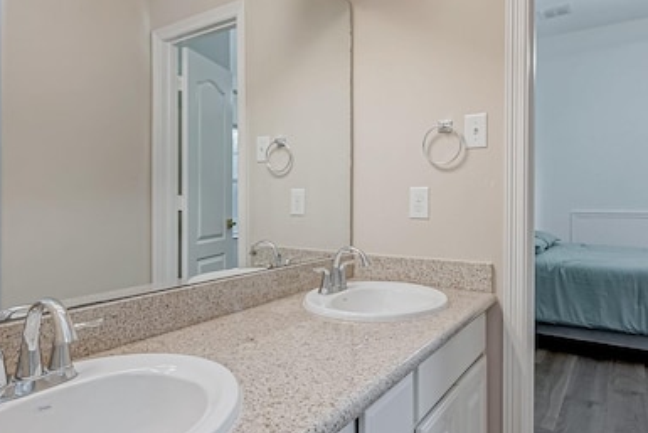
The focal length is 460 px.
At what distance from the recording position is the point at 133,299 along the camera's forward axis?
108cm

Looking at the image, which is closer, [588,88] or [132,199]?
[132,199]

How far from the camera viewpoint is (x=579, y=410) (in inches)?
94.3

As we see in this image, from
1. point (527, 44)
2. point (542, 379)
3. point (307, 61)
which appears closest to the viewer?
point (527, 44)

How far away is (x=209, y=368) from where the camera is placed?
0.86m

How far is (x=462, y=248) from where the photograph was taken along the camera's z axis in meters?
1.66

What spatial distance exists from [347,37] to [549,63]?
3.89m

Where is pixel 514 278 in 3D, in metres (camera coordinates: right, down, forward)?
(0.64, 0.21, 1.54)

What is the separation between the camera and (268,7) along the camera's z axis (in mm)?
1572

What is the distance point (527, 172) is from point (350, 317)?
0.77 m

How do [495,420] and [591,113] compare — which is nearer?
[495,420]

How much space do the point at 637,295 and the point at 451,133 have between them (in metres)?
2.21

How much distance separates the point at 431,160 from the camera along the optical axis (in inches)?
67.0

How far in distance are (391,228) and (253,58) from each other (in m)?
0.83

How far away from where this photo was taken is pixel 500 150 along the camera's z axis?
5.08ft

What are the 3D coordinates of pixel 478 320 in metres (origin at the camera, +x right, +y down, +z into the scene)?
(0.51, 0.34, 1.51)

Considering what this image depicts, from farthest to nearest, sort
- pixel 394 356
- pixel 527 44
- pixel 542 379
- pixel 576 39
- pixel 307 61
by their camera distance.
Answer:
1. pixel 576 39
2. pixel 542 379
3. pixel 307 61
4. pixel 527 44
5. pixel 394 356

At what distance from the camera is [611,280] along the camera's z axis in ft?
10.0

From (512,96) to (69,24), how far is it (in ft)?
4.27

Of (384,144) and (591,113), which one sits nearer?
(384,144)

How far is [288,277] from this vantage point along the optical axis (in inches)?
63.6

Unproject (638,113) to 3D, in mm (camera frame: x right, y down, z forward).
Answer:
(3102, -1021, 4438)

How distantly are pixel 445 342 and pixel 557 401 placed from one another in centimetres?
173
